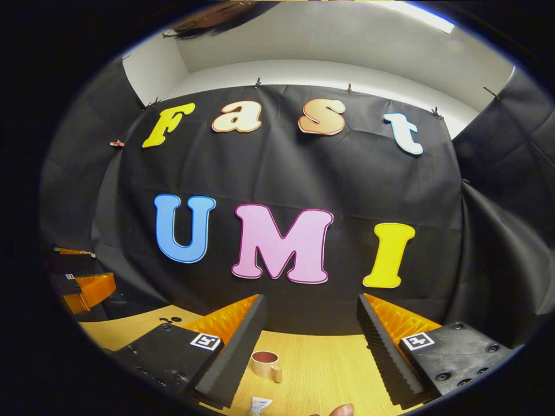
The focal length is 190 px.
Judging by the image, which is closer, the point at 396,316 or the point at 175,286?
the point at 396,316

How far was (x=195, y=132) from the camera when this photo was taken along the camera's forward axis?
75.1 cm

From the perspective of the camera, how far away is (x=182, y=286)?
690 millimetres

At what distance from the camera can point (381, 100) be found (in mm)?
724

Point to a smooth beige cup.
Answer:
(265,364)

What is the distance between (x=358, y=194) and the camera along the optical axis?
0.623 metres

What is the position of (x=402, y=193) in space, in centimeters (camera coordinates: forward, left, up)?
(59.7, -47.8, 6.9)

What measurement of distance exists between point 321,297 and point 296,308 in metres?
0.111

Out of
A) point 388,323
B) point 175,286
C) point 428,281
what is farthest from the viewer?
point 175,286

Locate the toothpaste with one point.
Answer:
[259, 406]

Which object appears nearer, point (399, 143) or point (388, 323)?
point (388, 323)

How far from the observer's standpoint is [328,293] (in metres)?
0.609

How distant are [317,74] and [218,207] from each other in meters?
1.021

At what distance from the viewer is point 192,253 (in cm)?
66.5

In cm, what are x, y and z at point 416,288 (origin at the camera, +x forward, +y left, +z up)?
(53.7, -55.6, -38.4)

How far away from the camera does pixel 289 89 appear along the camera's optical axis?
2.566ft

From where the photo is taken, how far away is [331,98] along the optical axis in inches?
29.11

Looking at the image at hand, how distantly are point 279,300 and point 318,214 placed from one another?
0.404m

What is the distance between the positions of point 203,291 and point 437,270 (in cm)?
100.0
